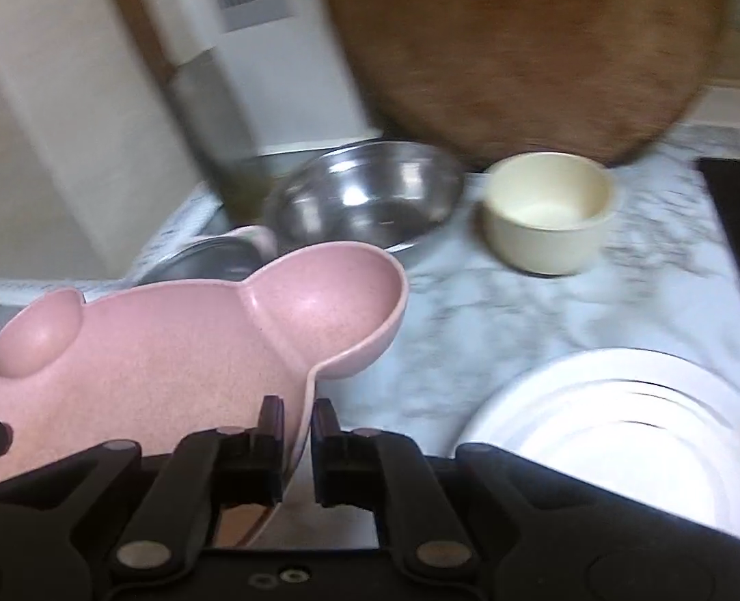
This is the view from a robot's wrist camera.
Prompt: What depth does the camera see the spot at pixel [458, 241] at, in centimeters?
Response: Approximately 45.2 centimeters.

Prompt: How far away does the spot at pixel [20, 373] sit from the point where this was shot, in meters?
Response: 0.191 meters.

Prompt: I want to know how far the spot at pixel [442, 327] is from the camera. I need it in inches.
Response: Approximately 15.1 inches.

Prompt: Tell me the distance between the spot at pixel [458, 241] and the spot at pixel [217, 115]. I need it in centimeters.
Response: Roughly 26.6 centimeters.

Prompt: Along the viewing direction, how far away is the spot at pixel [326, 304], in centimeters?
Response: It's about 19.0 centimeters away.

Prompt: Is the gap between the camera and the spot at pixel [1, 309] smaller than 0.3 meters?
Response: No

